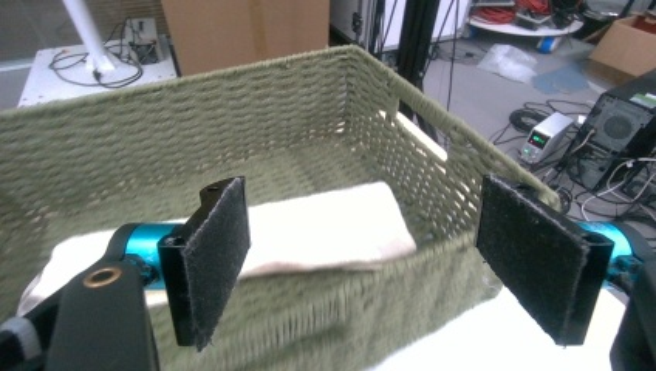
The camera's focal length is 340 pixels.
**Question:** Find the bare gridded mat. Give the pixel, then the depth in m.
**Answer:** Not in the image

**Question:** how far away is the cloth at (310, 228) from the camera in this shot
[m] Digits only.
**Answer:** 0.30

